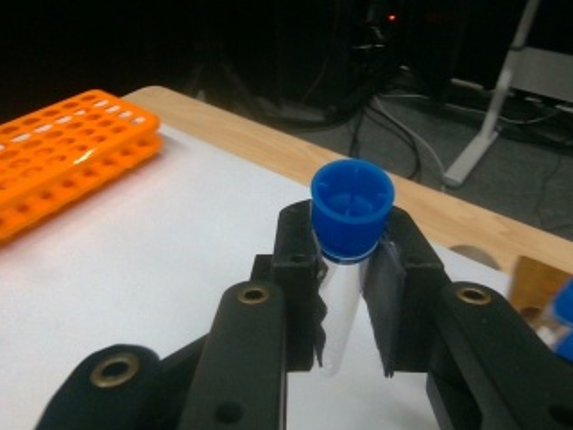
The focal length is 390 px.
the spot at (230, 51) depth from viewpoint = 153.6 cm
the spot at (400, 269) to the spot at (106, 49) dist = 138.1 cm
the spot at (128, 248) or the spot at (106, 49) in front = The spot at (128, 248)
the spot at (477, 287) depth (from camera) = 7.1 cm
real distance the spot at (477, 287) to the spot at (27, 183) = 38.0 cm
